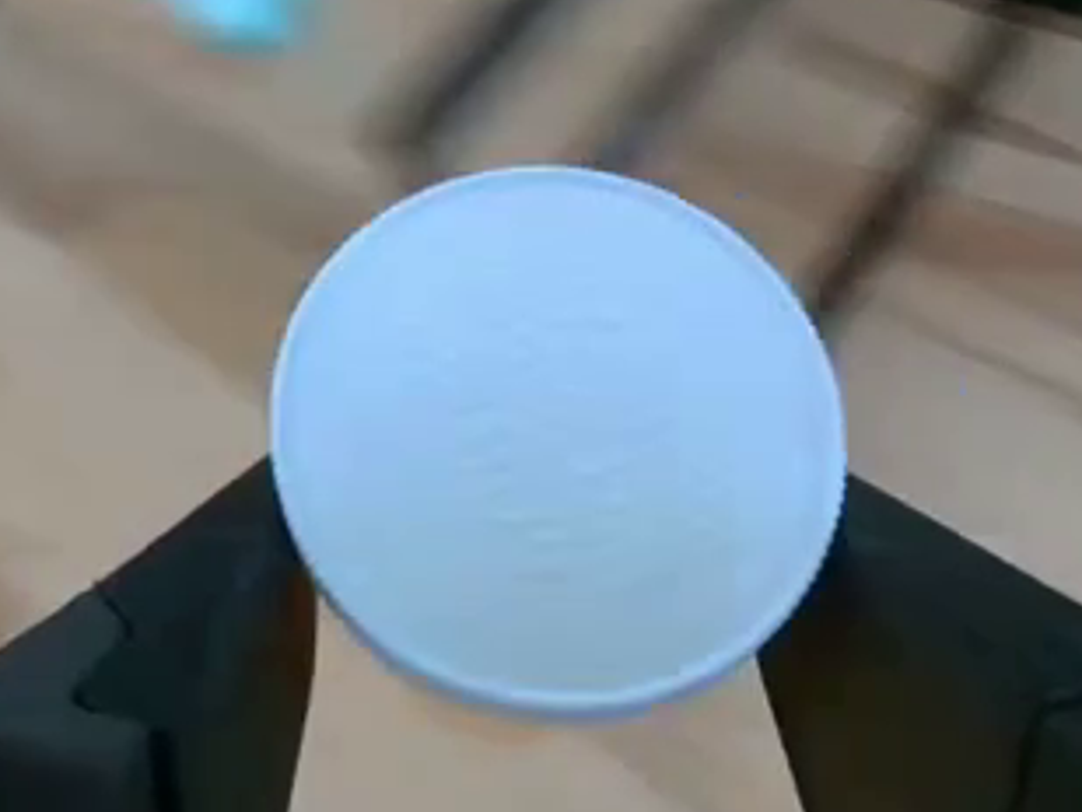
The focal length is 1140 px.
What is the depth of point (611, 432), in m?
0.089
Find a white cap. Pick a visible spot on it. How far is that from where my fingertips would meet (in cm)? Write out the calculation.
Where the fingertips would meet: pixel (525, 496), depth ≈ 10.9 cm
White cap: pixel (558, 407), depth ≈ 9.1 cm
Forward = object depth - fingertip depth = 9.1 - 10.9 = -1.8 cm
Right of the fingertips ≈ 0.1 cm
Down from the fingertips ≈ -1.0 cm
Distance = √(forward² + right² + down²) = √((-1.8)² + 0.1² + (-1.0)²) = 2.1 cm
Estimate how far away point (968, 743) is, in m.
0.068
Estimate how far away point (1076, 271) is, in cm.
29.5
